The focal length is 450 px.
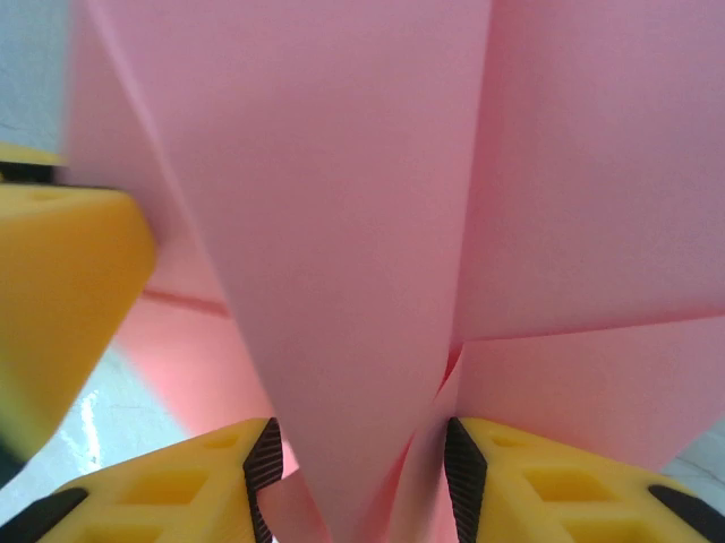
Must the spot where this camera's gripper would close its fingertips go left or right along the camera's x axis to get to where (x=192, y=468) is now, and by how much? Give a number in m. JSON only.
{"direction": "left", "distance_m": 0.028}

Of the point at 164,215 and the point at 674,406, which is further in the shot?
the point at 164,215

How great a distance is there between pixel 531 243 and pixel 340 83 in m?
0.044

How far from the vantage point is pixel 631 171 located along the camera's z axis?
7.0cm

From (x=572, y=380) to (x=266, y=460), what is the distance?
0.058 m

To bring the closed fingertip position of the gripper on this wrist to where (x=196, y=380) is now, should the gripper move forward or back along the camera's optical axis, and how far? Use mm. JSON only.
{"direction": "forward", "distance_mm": 18}

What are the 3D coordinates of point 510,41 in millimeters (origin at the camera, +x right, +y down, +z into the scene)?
(24, -37, 70)

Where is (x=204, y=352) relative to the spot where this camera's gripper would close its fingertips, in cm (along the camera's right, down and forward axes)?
(-3.8, -1.6, 1.4)

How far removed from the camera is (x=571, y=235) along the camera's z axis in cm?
7.6

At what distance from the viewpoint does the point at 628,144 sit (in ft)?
0.225

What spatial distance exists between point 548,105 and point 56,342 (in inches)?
3.22

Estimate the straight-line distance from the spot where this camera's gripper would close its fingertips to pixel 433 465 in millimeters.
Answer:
16

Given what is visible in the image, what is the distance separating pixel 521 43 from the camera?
2.75 inches

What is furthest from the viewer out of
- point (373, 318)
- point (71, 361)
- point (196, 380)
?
point (196, 380)

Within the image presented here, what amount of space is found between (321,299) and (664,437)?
0.219 feet

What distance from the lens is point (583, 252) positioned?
0.250 feet

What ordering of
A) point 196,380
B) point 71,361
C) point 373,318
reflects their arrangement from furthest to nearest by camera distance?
point 196,380
point 373,318
point 71,361

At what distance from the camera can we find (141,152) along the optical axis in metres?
0.101

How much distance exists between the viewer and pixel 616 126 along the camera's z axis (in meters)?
0.069

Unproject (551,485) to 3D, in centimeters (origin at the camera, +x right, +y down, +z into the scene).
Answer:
(3.1, 3.4, 7.1)

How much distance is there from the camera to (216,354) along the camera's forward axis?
10.5cm

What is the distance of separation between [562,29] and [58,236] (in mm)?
80

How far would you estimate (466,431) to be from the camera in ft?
0.265

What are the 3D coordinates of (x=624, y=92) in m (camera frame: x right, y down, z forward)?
(0.041, -0.027, 0.067)

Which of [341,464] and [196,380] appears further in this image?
[196,380]

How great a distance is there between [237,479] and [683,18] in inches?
3.61

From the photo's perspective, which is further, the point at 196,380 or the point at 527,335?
the point at 196,380
